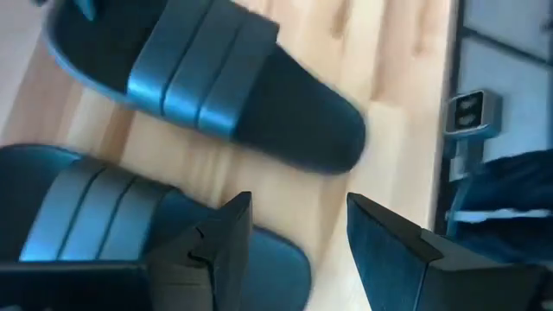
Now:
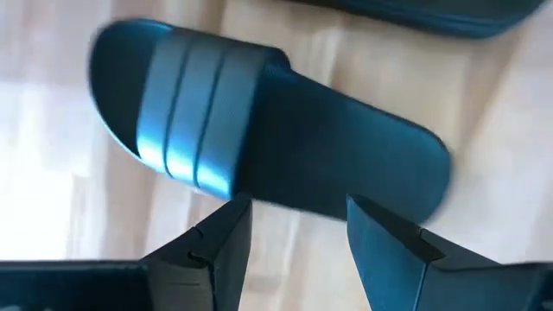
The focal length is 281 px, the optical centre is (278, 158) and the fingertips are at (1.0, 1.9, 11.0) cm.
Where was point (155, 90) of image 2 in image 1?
[49, 217]
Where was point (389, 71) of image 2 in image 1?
[267, 189]
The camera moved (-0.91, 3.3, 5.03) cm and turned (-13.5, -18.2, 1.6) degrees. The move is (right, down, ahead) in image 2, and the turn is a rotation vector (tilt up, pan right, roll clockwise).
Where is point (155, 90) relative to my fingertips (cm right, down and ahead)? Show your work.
Same point in image 1: (49, 217)
Lens distortion: small
With the camera's turn undone = (49, 217) rotated by (13.5, 18.2, -1.6) degrees = (174, 149)
Disparity in y = 149 - 90 = 59 px
Pixels from centre = 149 - 158 = -9 px
Depth = (focal length × move down - pixels from centre × move ahead) / disparity = (281 × 3.3 - (-9) × 5.03) / 59 = (927.3 - (-45.27)) / 59 = 972.57 / 59 = 16.5 cm
Right of the camera = (x - centre x) × depth / focal length = (155 - 278) × 16.5 / 281 = -7.2 cm
Down from the camera = (y - centre y) × depth / focal length = (90 - 158) × 16.5 / 281 = -4.0 cm
From the fingertips = (right, down, depth) - fingertips = (-7.2, -4.0, 16.5) - (1.0, 1.9, 11.0) = (-8.2, -5.9, 5.5) cm
If I closed now, would that point be between the fingertips? no
